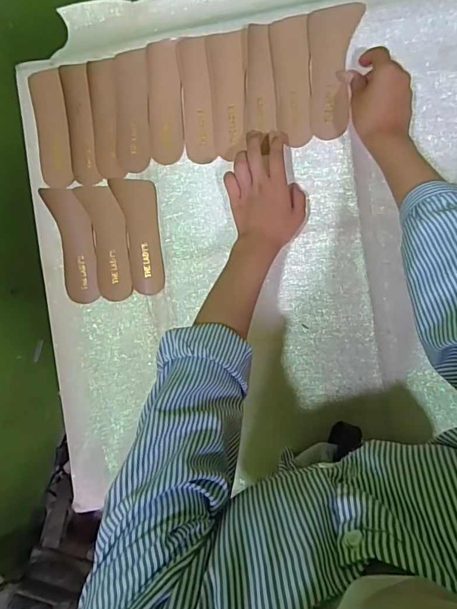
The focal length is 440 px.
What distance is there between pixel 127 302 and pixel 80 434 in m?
0.198

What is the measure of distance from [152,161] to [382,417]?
1.442 ft

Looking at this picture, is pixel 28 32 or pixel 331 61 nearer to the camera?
pixel 331 61

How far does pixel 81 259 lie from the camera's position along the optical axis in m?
0.584

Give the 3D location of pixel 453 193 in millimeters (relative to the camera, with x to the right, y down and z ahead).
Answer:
(196, -97, 385)

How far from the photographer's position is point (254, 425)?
22.61 inches

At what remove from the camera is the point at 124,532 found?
0.278m

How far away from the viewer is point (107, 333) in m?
0.597

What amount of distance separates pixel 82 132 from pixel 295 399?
440 millimetres

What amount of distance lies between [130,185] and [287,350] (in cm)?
29.8

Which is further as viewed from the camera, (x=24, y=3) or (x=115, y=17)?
(x=24, y=3)

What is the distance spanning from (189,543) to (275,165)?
0.401 m

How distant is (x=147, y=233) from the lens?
1.918ft

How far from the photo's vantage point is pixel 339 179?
1.777 feet

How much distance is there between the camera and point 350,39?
53.0 cm

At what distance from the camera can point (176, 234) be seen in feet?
1.912

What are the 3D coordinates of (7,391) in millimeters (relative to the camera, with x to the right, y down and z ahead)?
(-533, 211, 1055)

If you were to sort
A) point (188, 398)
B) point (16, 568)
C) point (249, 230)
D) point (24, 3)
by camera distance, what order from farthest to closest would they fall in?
point (16, 568) → point (24, 3) → point (249, 230) → point (188, 398)

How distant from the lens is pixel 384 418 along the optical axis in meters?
0.545

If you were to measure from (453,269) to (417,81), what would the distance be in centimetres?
30.0

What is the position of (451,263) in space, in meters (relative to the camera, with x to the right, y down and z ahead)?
(0.180, -0.033, 0.356)

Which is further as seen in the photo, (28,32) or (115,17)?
(28,32)

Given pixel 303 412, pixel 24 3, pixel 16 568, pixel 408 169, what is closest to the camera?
pixel 408 169
